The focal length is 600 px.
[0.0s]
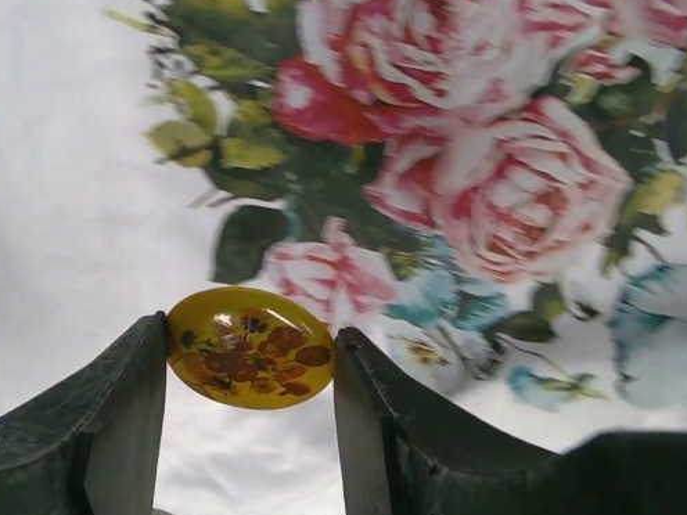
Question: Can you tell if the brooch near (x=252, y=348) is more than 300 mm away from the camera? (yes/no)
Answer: no

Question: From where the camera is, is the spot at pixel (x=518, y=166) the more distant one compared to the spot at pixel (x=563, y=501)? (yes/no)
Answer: yes

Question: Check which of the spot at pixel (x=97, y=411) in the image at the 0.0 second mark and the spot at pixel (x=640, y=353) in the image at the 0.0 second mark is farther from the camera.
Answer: the spot at pixel (x=640, y=353) in the image at the 0.0 second mark

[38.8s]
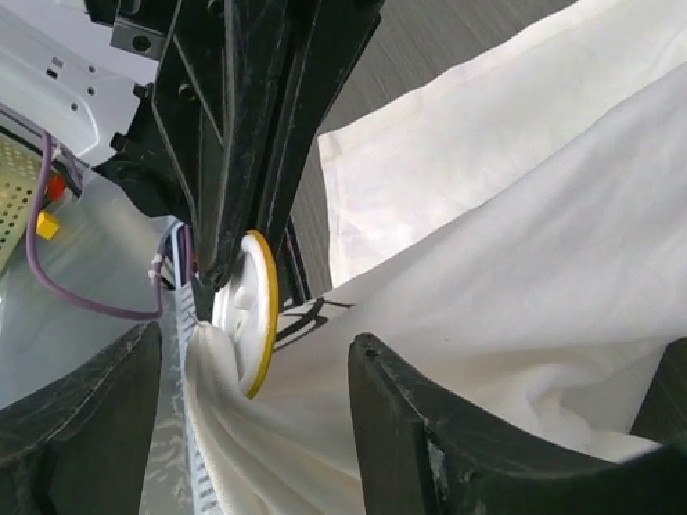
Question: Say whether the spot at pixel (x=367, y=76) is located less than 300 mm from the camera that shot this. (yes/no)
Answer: no

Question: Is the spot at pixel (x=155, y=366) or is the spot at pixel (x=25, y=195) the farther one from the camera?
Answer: the spot at pixel (x=25, y=195)

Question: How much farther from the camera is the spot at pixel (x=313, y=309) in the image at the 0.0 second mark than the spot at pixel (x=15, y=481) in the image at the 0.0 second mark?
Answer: ~190 mm

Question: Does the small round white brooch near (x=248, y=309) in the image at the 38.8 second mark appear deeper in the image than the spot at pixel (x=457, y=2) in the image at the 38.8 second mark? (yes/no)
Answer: no

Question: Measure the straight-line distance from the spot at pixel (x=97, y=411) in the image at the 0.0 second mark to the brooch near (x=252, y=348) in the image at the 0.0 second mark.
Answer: ~61 mm

